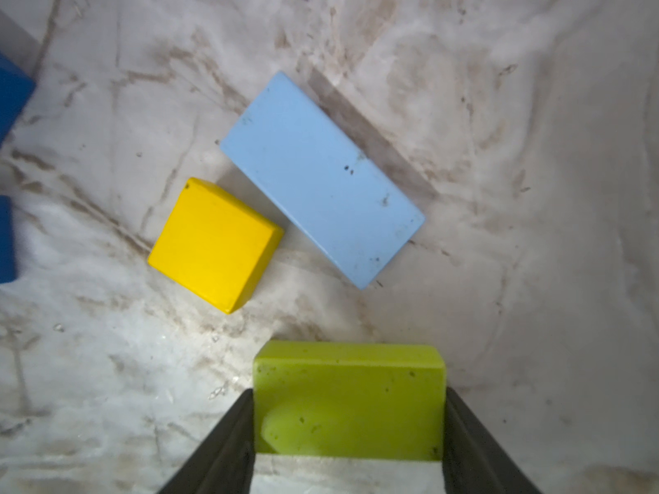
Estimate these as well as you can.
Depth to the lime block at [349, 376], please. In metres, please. 0.085 metres
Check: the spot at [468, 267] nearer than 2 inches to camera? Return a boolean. False
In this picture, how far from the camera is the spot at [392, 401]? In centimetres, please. 8.4 centimetres
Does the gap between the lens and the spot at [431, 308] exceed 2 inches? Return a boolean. True
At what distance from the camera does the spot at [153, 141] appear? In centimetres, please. 10.4 centimetres
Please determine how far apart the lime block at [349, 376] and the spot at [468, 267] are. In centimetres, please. 5.3 centimetres
